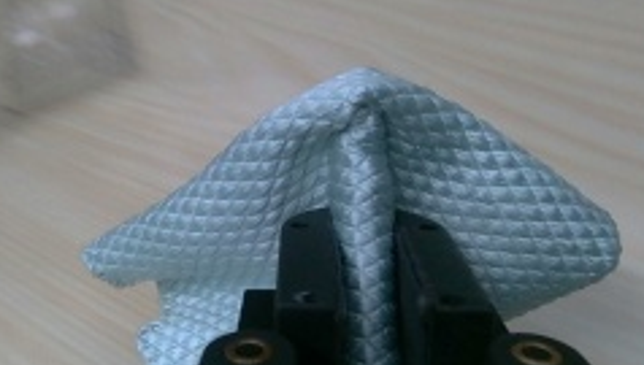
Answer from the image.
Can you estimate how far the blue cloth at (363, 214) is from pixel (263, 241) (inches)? 0.7 inches
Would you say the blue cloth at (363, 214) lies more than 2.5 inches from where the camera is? Yes
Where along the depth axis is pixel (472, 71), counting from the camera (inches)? 7.4 inches
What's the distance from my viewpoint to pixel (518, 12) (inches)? 7.8 inches
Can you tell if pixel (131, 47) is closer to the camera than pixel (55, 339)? No
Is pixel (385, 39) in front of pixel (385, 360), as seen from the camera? No
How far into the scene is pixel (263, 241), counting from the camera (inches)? 3.9 inches
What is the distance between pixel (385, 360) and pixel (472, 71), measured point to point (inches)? 5.0 inches
